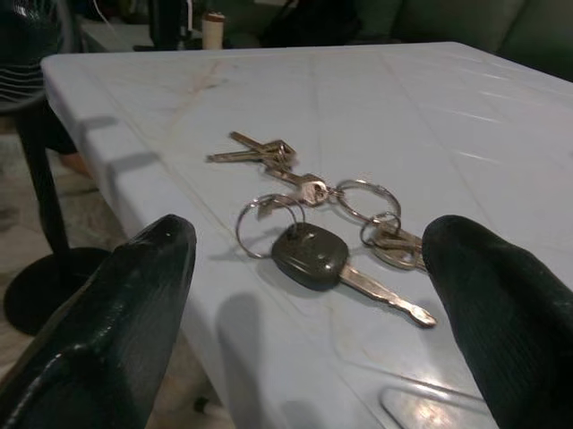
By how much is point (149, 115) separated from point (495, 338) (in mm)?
244

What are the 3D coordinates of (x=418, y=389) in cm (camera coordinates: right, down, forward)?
(4.6, 6.1, 12.5)

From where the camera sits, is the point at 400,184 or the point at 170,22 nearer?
the point at 400,184

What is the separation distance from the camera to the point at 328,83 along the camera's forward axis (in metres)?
0.375

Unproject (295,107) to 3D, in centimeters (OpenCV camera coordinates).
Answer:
(0.9, -8.6, 30.4)

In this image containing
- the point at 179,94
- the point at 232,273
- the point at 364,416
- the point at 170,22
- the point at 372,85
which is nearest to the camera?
the point at 364,416

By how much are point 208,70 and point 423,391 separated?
0.319 meters

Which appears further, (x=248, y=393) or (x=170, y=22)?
(x=170, y=22)

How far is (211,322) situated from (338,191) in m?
0.104

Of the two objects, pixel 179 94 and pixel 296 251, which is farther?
pixel 179 94

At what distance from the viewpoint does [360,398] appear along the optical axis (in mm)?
119

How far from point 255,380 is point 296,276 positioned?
4.5 centimetres

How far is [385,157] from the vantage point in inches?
9.97

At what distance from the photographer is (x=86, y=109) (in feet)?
0.826

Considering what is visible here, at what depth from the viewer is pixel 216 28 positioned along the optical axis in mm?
1262

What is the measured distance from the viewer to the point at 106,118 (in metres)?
0.245

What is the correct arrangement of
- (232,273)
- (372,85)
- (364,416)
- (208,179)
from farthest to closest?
(372,85) > (208,179) > (232,273) > (364,416)

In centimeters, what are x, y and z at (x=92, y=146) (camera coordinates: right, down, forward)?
(-11.8, -4.0, 22.4)

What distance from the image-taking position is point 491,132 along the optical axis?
33.9cm

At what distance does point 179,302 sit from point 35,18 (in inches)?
25.16

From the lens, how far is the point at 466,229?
3.54 inches

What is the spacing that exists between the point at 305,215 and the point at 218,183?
0.052m

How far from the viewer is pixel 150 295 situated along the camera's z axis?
7.0 centimetres
